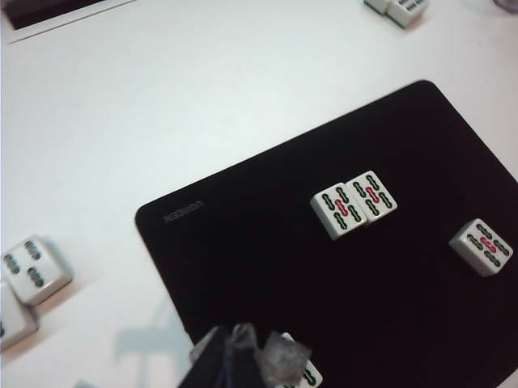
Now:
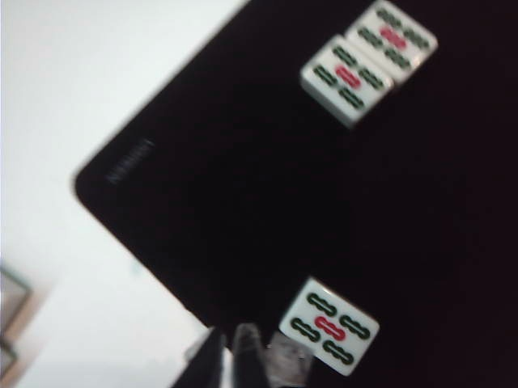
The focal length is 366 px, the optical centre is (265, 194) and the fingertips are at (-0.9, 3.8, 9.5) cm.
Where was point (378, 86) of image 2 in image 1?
[357, 219]
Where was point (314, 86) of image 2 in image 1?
[319, 205]
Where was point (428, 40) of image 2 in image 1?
[392, 203]
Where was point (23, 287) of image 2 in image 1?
[69, 274]
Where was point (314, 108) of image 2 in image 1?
[314, 219]
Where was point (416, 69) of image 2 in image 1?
[381, 216]
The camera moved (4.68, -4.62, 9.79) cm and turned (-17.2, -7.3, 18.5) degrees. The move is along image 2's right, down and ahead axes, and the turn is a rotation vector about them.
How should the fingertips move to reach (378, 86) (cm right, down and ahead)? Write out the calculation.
In image 1: (357, 219)
Lens distortion: small, but the parallax is too slight for a reliable depth
Depth ≈ 20.9 cm
Right of the camera = (x - centre x) × depth / focal length = (378 - 265) × 20.9 / 366 = 6.5 cm
Down from the camera = (y - centre y) × depth / focal length = (86 - 194) × 20.9 / 366 = -6.2 cm
Offset = (right, down, depth) - fingertips = (6.5, -6.2, 20.9) - (-0.9, 3.8, 9.5) = (7.4, -10.0, 11.4) cm
Is that point where the fingertips would close? no
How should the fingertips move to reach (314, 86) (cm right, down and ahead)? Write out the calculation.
In image 1: (319, 205)
Lens distortion: small
Corrected for the turn = (319, 205) rotated by (17.2, 7.3, -18.5) degrees = (353, 66)
Disparity in x = 353 - 314 = 39 px
Pixels from centre = 353 - 265 = 88 px
Depth = (focal length × move right - pixels from centre × move ahead) / disparity = (366 × 4.68 - 88 × 9.79) / 39 = (1712.88 - 861.52) / 39 = 851.36 / 39 = 21.8 cm
Right of the camera = (x - centre x) × depth / focal length = (314 - 265) × 21.8 / 366 = 2.9 cm
Down from the camera = (y - centre y) × depth / focal length = (86 - 194) × 21.8 / 366 = -6.4 cm
Offset = (right, down, depth) - fingertips = (2.9, -6.4, 21.8) - (-0.9, 3.8, 9.5) = (3.8, -10.2, 12.3) cm
Is that point where the fingertips would close? no
